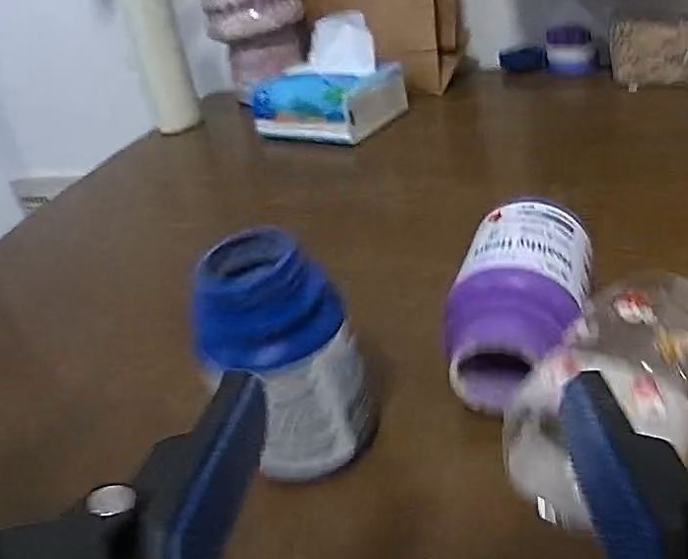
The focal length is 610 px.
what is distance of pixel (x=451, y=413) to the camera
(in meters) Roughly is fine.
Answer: 0.27 meters.
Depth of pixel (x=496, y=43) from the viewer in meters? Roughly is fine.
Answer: 0.68 meters.
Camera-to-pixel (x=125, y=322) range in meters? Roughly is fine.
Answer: 0.39 meters.
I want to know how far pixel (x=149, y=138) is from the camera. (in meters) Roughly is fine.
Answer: 0.75 meters.
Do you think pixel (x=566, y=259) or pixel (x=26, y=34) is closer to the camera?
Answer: Pixel (x=566, y=259).
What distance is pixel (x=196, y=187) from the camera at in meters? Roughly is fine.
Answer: 0.57 meters.
